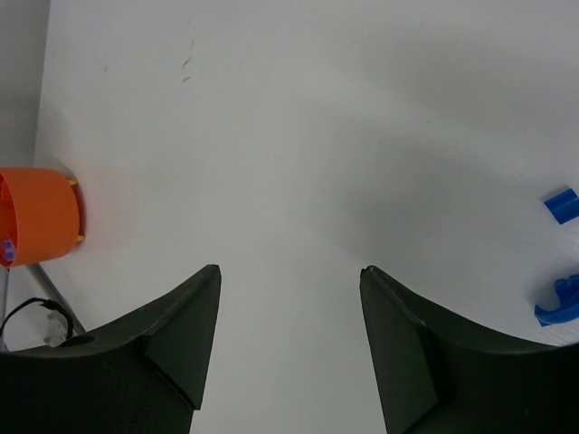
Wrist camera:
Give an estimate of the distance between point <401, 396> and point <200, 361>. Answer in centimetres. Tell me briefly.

Just about 6.4 centimetres.

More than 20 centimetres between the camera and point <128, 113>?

Yes.

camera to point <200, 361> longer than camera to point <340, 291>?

No.

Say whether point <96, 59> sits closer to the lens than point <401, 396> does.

No.

